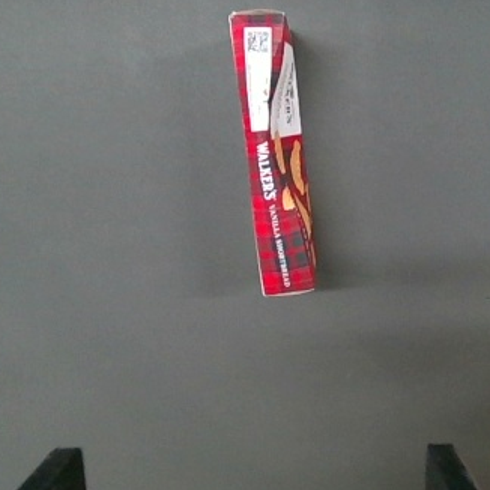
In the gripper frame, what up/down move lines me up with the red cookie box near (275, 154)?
Move the gripper 0.087 m up.
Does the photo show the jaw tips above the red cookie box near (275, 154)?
Nope.
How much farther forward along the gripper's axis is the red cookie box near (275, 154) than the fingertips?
0.294 m or so.
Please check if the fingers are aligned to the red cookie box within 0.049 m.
nope
